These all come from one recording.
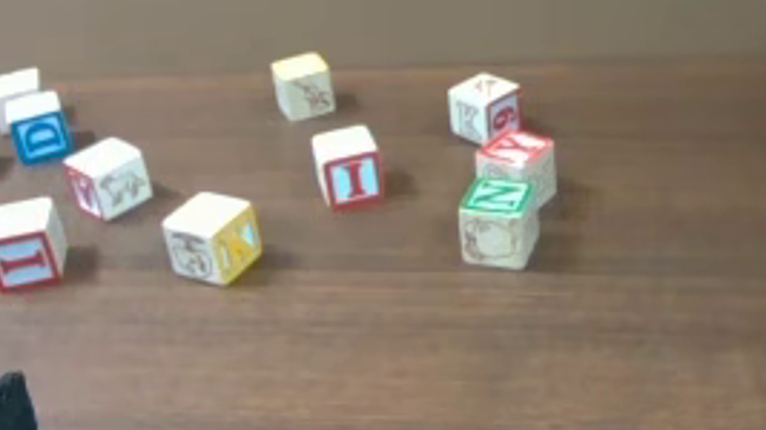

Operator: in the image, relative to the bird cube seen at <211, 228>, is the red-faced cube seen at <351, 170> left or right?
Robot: right
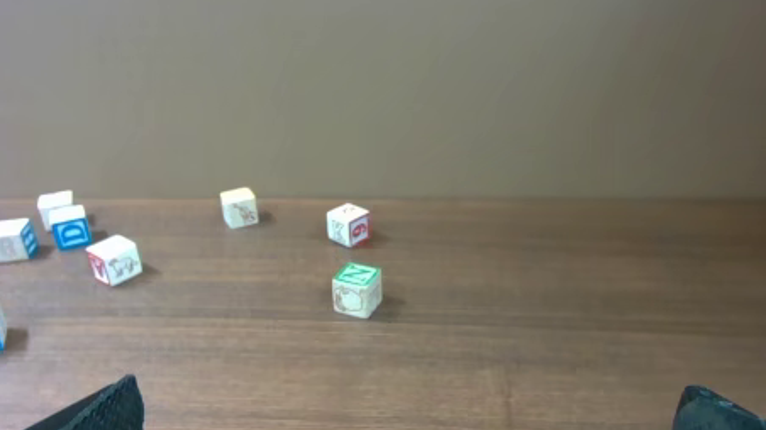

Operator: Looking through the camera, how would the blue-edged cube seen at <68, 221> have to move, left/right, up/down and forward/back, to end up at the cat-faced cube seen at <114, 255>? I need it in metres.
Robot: 0.078 m right, 0.027 m down and 0.062 m back
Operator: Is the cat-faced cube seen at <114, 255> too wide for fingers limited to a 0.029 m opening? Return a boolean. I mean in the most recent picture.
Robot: true
